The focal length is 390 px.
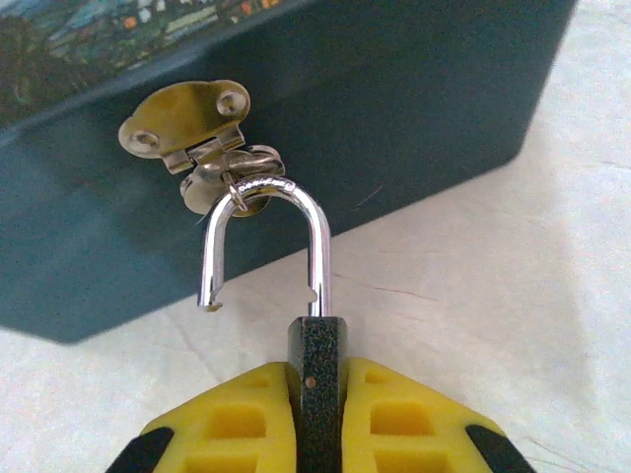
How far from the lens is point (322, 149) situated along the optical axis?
8.4 cm

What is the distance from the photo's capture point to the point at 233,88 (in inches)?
2.41

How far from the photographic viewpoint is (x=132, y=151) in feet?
0.208

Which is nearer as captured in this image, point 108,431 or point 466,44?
point 466,44

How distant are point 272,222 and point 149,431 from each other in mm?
55

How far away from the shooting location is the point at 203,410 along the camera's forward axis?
7.0 centimetres

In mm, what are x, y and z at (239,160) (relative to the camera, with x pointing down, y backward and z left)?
(-15, -74, 14)

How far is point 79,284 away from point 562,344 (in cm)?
12.0

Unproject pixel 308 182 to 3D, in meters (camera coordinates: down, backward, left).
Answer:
(-0.013, -0.092, 0.001)

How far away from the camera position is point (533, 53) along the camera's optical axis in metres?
0.082

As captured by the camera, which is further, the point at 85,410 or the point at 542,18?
the point at 85,410

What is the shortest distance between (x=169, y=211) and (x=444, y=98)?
0.064 meters

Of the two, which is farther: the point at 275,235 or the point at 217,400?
the point at 275,235

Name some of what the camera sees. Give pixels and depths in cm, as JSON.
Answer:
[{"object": "brass hasp", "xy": [187, 123], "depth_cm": 6.3}, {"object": "blue swirl-print box", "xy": [424, 99], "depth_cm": 8.1}, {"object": "dark-bodied padlock", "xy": [317, 360], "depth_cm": 7.2}]

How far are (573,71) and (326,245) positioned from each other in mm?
115

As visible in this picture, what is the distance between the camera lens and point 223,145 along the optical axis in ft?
0.231

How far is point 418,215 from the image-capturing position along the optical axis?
0.119m

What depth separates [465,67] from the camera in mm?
78
